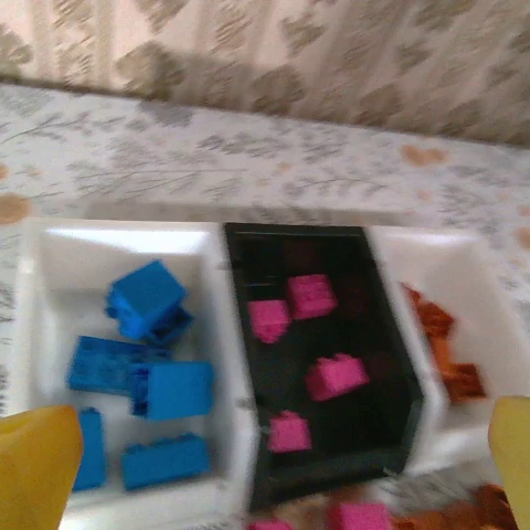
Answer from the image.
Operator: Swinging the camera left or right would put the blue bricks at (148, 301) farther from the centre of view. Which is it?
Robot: right
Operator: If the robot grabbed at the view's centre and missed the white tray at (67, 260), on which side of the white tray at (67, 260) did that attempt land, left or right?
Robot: right
